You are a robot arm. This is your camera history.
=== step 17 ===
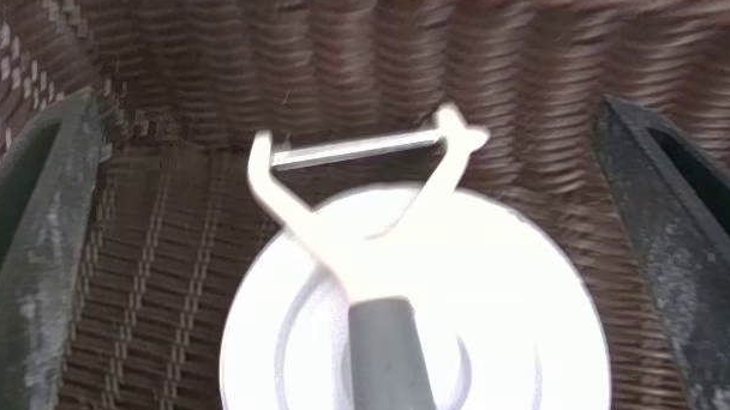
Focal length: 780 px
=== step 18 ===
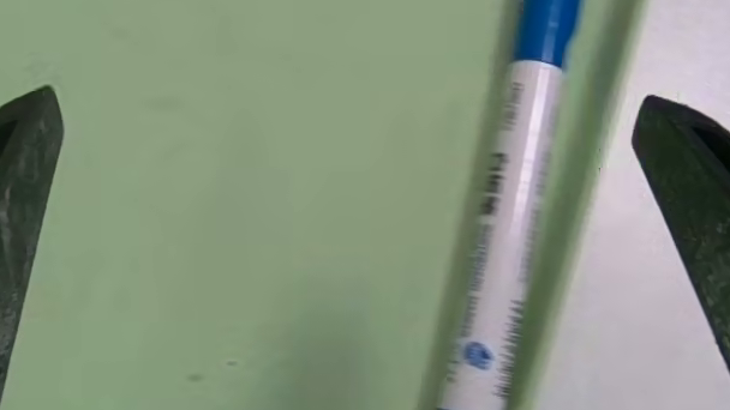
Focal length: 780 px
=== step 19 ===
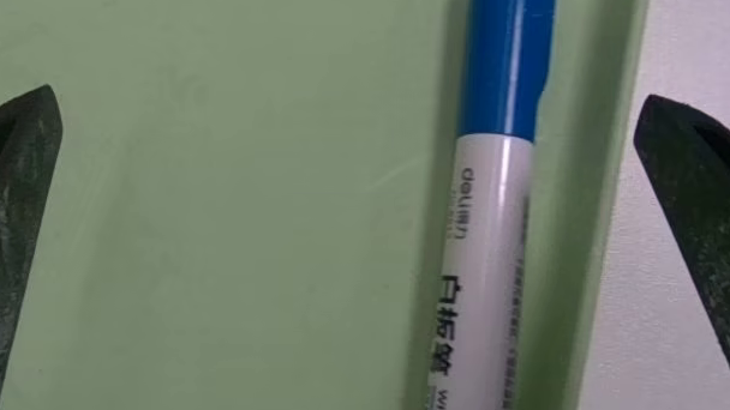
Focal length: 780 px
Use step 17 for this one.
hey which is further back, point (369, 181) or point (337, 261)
Point (369, 181), by depth.
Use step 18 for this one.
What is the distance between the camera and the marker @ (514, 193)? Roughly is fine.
Somewhere near 0.22 m.
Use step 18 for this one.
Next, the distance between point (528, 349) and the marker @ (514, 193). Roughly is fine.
Just about 0.04 m.
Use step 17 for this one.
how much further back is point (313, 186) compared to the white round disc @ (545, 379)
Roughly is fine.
Around 0.06 m deeper.
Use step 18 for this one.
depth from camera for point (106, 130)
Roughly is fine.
Estimated at 0.23 m.
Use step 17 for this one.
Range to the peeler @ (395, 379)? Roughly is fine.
0.21 m from the camera.
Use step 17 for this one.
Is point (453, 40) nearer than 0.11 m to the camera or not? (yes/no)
No
